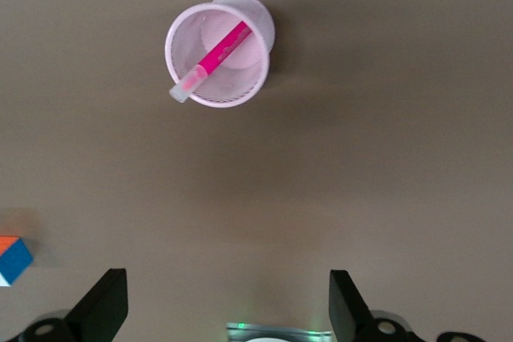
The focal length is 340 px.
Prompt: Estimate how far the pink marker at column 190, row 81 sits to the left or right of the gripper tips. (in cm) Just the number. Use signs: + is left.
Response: 4

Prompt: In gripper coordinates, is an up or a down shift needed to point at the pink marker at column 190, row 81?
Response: up

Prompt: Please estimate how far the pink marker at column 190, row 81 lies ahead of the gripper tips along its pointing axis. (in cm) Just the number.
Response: 15

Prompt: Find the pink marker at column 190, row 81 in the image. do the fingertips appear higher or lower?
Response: lower

